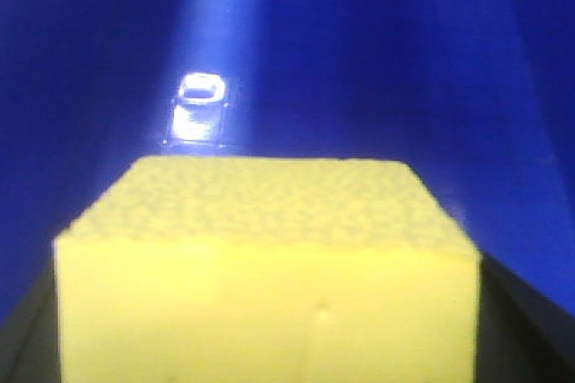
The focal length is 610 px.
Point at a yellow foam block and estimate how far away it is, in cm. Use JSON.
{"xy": [249, 300], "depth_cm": 7.3}
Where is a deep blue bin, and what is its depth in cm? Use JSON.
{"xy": [440, 14], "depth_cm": 48.2}
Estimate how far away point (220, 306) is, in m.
0.07
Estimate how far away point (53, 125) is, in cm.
35.0
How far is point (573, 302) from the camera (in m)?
0.34
